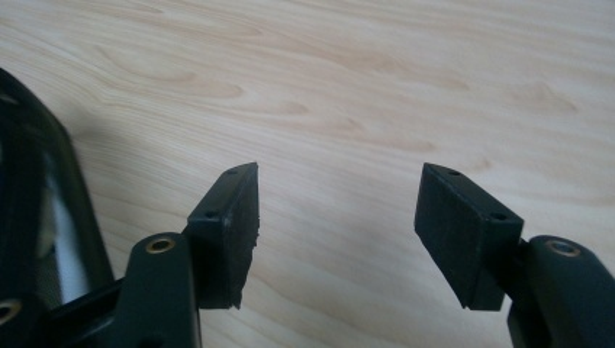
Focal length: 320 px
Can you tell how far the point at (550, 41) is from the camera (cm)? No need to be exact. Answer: Approximately 23 centimetres.
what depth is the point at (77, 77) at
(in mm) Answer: About 240 millimetres.
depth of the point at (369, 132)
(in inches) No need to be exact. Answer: Estimated at 8 inches.
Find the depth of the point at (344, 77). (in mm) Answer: Depth: 227 millimetres.
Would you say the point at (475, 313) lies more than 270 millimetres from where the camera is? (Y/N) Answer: N.
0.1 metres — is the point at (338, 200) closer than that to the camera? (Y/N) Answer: N.
